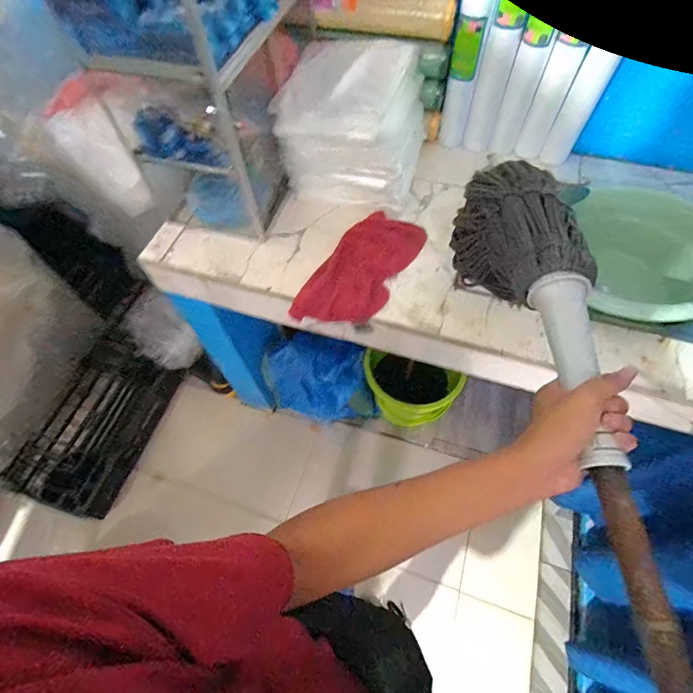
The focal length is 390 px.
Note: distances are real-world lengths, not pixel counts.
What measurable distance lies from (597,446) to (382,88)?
686 mm

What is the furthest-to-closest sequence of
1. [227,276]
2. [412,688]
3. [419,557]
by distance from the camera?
[419,557] → [227,276] → [412,688]

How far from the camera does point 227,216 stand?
2.620 feet

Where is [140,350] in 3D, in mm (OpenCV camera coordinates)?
(-728, 13, 1373)

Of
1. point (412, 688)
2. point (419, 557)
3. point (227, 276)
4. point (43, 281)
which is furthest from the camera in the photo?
point (419, 557)

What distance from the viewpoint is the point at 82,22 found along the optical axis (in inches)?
20.86

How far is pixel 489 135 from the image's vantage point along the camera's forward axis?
2.896 ft

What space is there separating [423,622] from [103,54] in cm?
149.2

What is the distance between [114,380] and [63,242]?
1.951ft

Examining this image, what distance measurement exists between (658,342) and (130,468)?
5.052 feet

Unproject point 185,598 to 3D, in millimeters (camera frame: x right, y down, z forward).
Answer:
(-97, 152, 235)

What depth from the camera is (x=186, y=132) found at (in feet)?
2.27

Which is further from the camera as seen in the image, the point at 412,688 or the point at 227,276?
the point at 227,276

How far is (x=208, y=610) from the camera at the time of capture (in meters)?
0.24

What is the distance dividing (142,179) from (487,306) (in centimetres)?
72.7

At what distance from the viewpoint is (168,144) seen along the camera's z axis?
70.3cm

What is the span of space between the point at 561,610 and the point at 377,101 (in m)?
1.44

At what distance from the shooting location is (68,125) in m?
0.76

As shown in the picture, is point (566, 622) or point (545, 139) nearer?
point (545, 139)

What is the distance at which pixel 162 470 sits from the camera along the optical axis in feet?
4.56

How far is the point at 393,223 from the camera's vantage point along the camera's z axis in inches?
31.88

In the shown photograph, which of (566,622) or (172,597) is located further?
(566,622)

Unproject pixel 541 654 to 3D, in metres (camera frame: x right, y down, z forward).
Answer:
(0.577, 0.911, 1.148)
